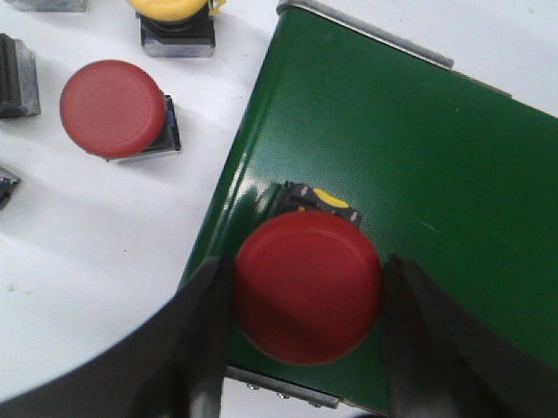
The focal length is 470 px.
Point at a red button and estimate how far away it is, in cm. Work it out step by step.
Location: (111, 103)
Endpoints: (76, 72), (148, 145)
Size in the image = √((148 - 76)² + (145 - 72)²) = 103 px
Actual size ≈ 3.9 cm
Distance from the camera = focal length × actual size / size in the image = 470 × 3.9 / 103 = 17.8 cm
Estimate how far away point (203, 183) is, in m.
0.262
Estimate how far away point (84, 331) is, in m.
0.248
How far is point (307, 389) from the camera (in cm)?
19.7
